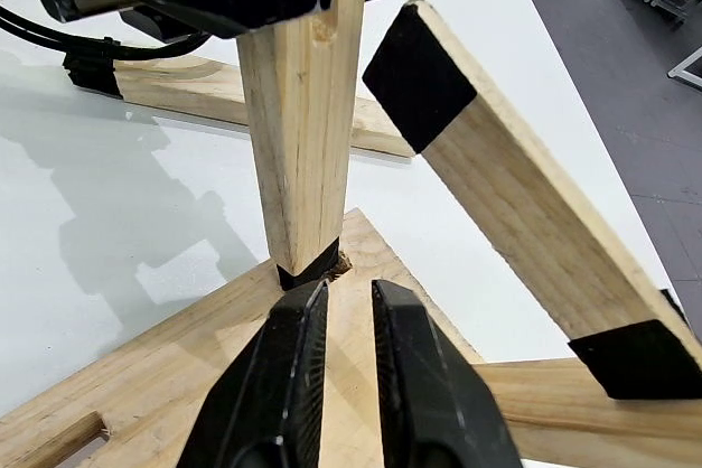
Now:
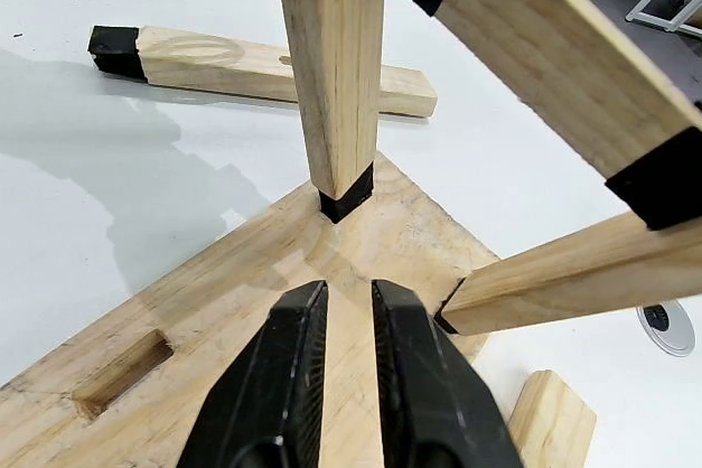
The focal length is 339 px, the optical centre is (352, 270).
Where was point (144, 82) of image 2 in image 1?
[120, 98]
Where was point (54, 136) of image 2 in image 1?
[17, 142]
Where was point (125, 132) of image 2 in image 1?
[89, 146]
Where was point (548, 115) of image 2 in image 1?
moved
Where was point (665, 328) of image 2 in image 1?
hidden
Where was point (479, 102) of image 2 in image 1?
hidden
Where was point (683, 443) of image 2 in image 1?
out of view
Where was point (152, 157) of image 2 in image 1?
[110, 175]
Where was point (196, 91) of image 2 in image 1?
[174, 111]
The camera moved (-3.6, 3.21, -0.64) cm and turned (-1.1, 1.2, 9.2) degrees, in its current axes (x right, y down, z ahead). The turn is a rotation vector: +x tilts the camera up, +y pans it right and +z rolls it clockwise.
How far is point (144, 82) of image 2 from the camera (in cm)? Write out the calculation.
Match in image 1: (120, 98)
Lens distortion: small
Without the rotation = (120, 98) rotated by (1.1, -1.2, -9.2) degrees = (81, 128)
Parallax in x = 81 - 144 = -63 px
Pixels from centre = 81 - 352 = -271 px
Depth = (focal length * move right - pixels from centre * move ahead) / parallax = (339 * (-3.6) - (-271) * (-0.64)) / (-63) = (-1220.4 - 173.44) / (-63) = -1393.84 / (-63) = 22.1 cm
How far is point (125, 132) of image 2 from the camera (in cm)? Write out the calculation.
Match in image 1: (89, 146)
Lens distortion: small
Without the rotation = (89, 146) rotated by (1.1, -1.2, -9.2) degrees = (58, 182)
Parallax in x = 58 - 125 = -67 px
Pixels from centre = 58 - 352 = -294 px
Depth = (focal length * move right - pixels from centre * move ahead) / parallax = (339 * (-3.6) - (-294) * (-0.64)) / (-67) = (-1220.4 - 188.16) / (-67) = -1408.56 / (-67) = 21.0 cm
